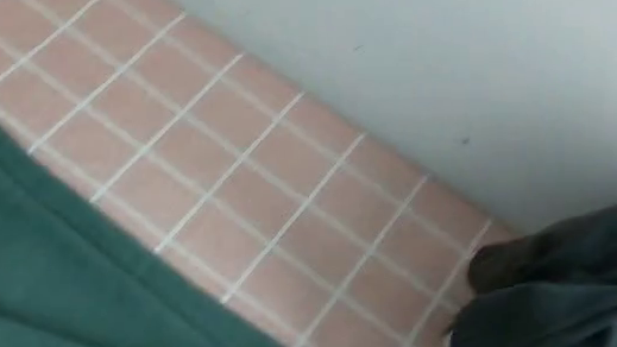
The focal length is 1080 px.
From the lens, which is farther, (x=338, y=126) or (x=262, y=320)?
(x=338, y=126)

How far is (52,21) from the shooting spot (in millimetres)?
716

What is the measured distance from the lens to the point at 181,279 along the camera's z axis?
2.014 feet

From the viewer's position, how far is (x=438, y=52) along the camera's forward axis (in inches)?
25.17

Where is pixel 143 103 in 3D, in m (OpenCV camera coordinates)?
(-0.107, -0.045, 0.695)

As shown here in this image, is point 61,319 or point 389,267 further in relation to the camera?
point 389,267

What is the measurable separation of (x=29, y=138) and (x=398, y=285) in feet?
0.800

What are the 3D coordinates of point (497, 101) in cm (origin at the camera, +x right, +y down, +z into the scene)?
(10.8, -4.2, 63.7)

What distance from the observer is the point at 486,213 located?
0.708 m

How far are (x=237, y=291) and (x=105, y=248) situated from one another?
80mm

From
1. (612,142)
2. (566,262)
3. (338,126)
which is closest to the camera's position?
(566,262)

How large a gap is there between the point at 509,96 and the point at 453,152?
0.219 ft

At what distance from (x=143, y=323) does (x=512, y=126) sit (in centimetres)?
24.2

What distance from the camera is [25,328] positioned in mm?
563

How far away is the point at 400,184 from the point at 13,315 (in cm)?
27.2

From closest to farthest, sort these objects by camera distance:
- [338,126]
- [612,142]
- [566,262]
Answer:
[566,262], [612,142], [338,126]

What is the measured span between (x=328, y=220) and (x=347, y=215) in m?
0.014

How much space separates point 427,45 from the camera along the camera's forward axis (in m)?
0.640

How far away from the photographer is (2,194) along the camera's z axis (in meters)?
0.614

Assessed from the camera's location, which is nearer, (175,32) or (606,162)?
(606,162)

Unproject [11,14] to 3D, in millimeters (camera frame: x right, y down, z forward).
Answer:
(-199, -107, 710)

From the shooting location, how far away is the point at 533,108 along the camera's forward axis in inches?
24.61

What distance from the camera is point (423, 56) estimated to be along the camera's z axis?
0.647 meters
